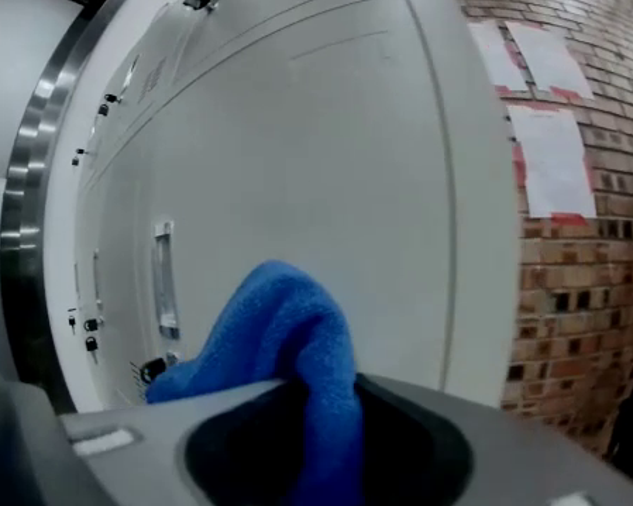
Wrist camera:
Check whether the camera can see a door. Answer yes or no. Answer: Yes
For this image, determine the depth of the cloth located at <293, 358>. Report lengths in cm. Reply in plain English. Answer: Looks like 9.7 cm.
